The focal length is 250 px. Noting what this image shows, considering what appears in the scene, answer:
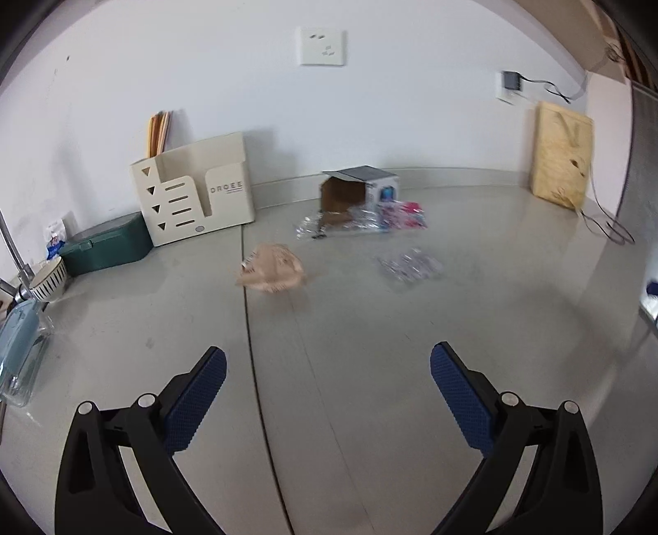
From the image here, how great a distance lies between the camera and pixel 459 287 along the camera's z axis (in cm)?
28.3

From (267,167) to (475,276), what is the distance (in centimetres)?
43.3

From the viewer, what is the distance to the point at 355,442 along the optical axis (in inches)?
5.89

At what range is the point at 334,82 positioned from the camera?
16.52 inches

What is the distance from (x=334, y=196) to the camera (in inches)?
14.65

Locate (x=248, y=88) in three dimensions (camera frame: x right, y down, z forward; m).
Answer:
(-0.153, -0.345, 0.381)

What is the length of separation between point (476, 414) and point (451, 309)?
0.211m

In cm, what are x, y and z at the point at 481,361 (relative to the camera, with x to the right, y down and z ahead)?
(14.3, 8.7, 19.5)

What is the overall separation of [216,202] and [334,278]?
0.259 meters

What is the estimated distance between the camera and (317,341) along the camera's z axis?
0.232 meters

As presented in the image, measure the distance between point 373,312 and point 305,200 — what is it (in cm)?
35.0

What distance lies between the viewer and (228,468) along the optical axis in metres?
0.130

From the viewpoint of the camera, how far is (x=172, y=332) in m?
0.241

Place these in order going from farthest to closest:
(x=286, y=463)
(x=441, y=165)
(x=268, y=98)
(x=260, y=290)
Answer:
(x=441, y=165) > (x=268, y=98) > (x=260, y=290) > (x=286, y=463)

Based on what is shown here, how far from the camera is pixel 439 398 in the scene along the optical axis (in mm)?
172

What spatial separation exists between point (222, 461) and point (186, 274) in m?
0.274

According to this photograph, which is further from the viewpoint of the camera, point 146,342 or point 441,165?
point 441,165

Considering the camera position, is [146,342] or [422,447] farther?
[146,342]

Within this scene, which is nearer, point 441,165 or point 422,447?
point 422,447

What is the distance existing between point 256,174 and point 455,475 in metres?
0.557

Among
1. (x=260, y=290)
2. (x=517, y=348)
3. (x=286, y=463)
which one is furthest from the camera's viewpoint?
(x=260, y=290)

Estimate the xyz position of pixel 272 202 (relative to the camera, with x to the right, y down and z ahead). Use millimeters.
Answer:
(-121, -139, 520)

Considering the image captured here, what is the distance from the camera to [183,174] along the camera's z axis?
38.6cm
